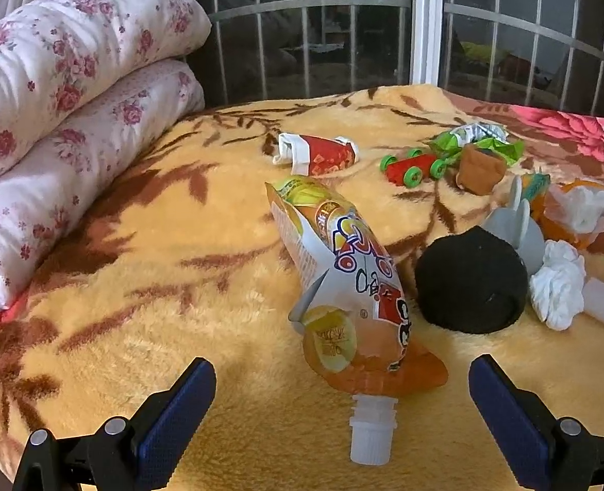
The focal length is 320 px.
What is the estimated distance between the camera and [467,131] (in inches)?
11.54

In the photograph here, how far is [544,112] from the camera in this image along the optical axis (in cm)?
48.3

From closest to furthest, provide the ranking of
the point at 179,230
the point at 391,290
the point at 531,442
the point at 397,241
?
1. the point at 531,442
2. the point at 391,290
3. the point at 397,241
4. the point at 179,230

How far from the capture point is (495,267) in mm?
136

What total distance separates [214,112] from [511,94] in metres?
0.675

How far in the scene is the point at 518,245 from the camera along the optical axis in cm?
16.4

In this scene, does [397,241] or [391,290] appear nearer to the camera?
[391,290]

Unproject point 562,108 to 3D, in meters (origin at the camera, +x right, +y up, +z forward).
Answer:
(0.650, 0.381, 0.557)

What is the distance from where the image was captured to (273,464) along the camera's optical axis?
0.103 meters

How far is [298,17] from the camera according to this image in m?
0.599

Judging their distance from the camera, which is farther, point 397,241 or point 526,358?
point 397,241

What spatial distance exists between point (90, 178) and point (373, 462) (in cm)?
38.6

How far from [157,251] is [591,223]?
34.0 cm

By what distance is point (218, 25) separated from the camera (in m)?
0.631

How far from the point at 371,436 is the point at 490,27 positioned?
0.808m

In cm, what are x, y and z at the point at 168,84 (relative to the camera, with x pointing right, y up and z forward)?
(-22.7, 26.8, 44.4)

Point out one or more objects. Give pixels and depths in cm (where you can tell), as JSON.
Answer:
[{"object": "white spout cap", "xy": [371, 436], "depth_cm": 9.8}, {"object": "yellow blanket", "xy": [186, 300], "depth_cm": 18.5}, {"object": "black pouch", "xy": [470, 283], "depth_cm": 13.6}, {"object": "orange drink pouch", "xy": [347, 294], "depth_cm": 11.7}, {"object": "red toy car", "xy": [410, 168], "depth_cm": 26.8}, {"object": "folded floral quilt", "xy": [47, 120]}]

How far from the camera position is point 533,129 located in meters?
0.441
